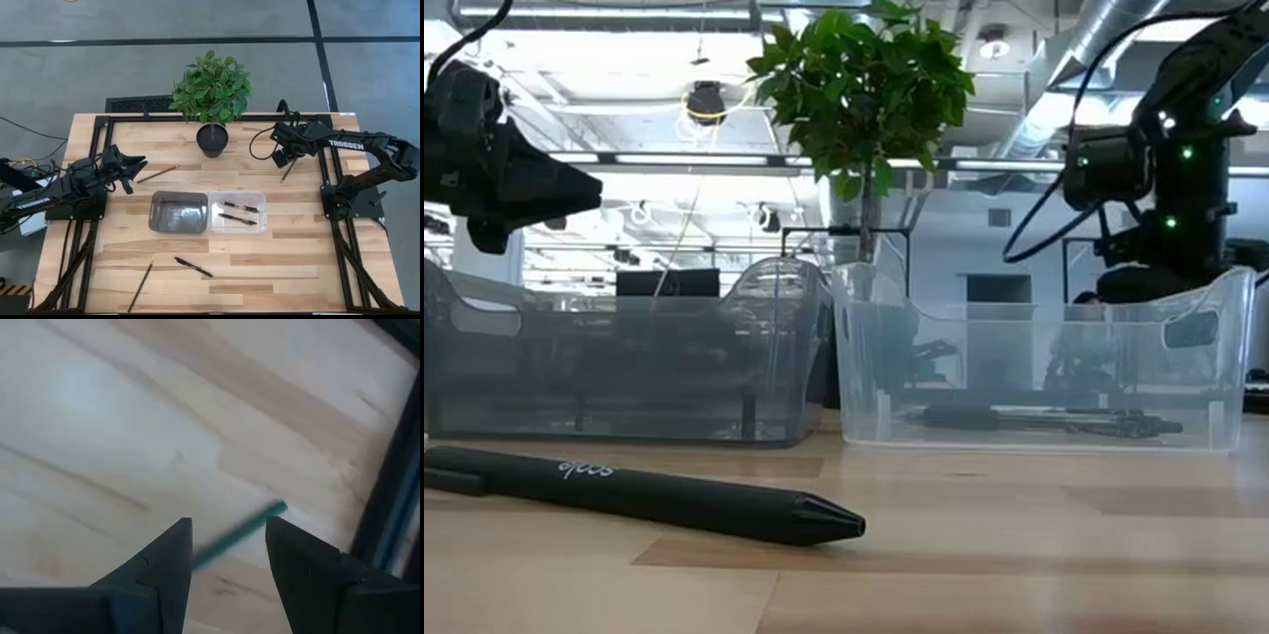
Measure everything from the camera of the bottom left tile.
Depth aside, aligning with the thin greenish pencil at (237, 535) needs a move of 1.0 cm right and 3.8 cm down.
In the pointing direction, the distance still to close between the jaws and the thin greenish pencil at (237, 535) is 5.5 cm.
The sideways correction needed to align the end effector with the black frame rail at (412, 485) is 13.2 cm right.
